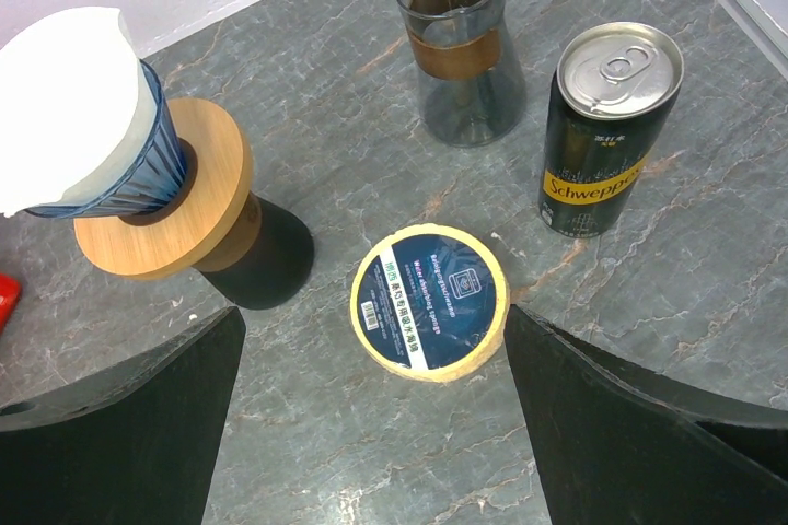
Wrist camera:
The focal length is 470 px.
the round wooden collar at (143, 248) distance (gripper tips) (centimetres) = 17.7
the black can at (617, 77) forward distance from tips along the approach axis (centimetres) = 12.0
the black can at (617, 77) horizontal side vs hand = right
viewer distance to the white paper coffee filter at (57, 114) (centimetres) = 20.9
the white paper coffee filter at (57, 114) sideways correction (centimetres; use signs: + is right) = -14.1
